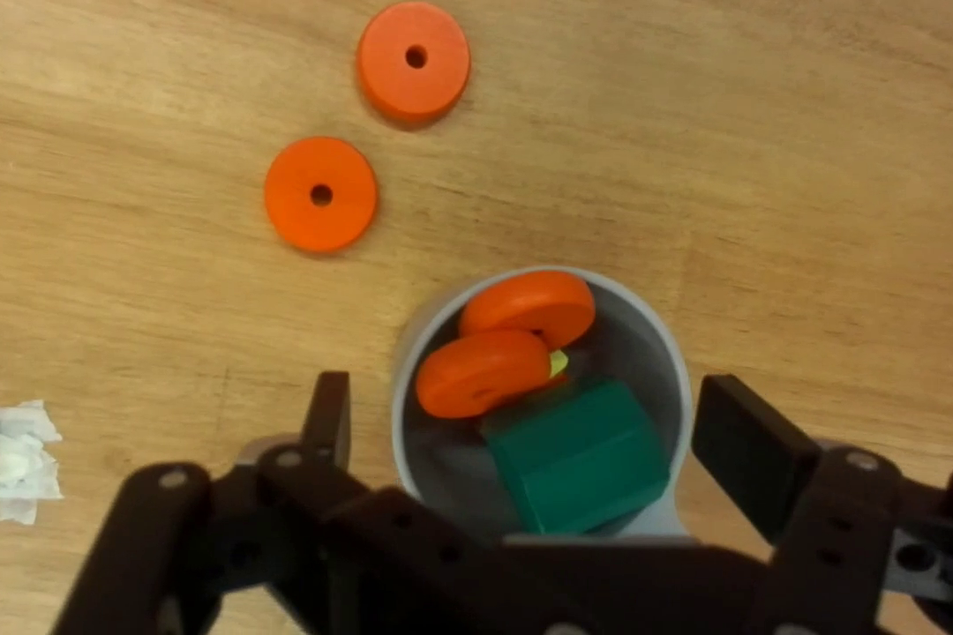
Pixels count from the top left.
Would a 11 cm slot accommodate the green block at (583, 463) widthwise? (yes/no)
Yes

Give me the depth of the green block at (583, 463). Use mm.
179 mm

